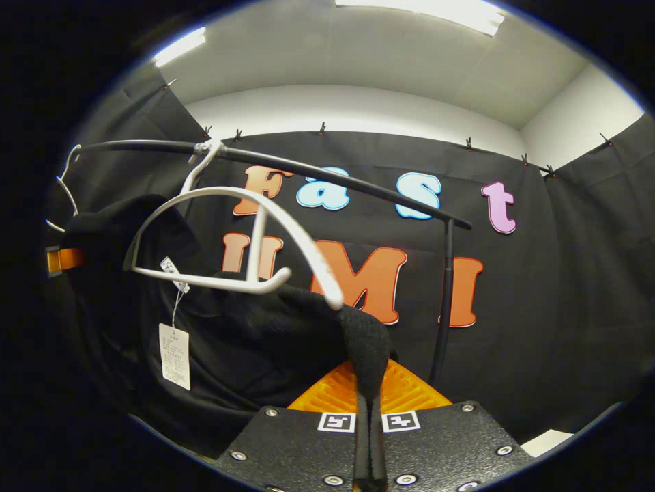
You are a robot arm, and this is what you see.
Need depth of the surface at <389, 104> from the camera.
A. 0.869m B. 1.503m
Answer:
B
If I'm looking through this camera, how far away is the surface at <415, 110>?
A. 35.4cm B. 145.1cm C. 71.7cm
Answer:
B
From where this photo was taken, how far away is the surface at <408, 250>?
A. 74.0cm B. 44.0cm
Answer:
A
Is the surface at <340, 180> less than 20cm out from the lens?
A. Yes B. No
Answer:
B
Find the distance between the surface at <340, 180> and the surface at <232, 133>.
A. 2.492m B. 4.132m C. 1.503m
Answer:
C
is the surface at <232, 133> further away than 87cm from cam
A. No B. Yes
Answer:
B
